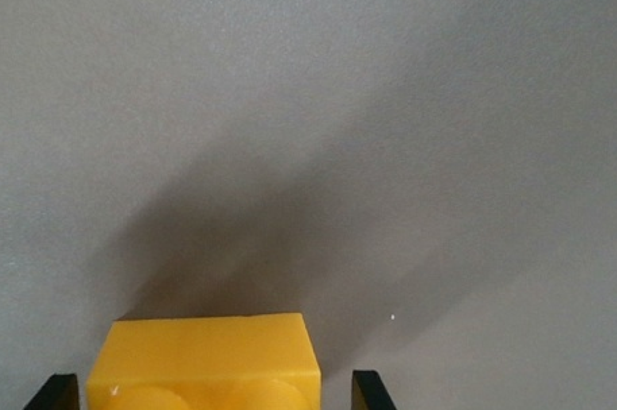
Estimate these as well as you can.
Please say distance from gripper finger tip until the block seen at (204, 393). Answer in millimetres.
26 mm
